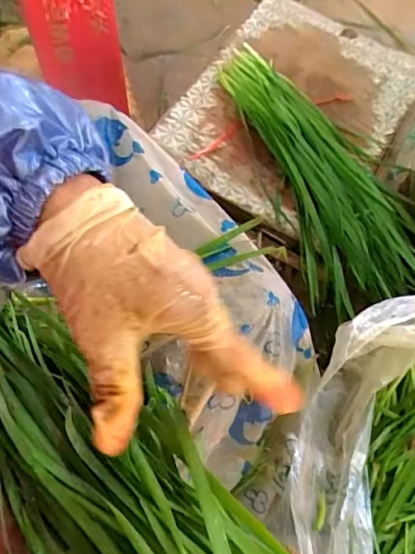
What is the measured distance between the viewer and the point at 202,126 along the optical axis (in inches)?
26.92

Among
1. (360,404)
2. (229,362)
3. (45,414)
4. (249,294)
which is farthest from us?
(360,404)

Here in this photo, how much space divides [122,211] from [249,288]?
0.660 feet

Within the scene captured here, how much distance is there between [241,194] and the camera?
2.150ft

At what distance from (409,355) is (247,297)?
0.180 meters

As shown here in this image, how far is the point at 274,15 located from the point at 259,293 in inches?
22.16

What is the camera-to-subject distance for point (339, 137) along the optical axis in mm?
689

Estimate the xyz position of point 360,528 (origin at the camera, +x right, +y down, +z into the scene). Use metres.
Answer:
(0.138, 0.227, 0.411)

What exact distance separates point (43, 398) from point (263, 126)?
49.6cm

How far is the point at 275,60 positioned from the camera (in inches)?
29.46

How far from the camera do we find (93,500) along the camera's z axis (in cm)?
25.3

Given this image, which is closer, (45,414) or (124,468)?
(124,468)

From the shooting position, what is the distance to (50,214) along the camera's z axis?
19.9 centimetres

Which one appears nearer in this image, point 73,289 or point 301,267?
point 73,289

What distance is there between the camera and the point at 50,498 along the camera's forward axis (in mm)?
261

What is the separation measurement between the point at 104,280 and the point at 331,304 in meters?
0.486

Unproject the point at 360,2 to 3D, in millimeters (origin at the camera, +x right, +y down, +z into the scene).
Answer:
(386, -689, 1192)

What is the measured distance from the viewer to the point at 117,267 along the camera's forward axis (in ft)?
0.676

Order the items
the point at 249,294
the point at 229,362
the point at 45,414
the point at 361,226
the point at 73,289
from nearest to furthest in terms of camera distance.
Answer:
the point at 73,289
the point at 229,362
the point at 45,414
the point at 249,294
the point at 361,226

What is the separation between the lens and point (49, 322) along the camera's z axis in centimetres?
37.3

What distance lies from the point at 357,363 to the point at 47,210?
0.360 metres

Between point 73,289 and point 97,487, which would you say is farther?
point 97,487

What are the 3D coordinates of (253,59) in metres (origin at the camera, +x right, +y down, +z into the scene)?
(0.065, -0.309, 0.674)
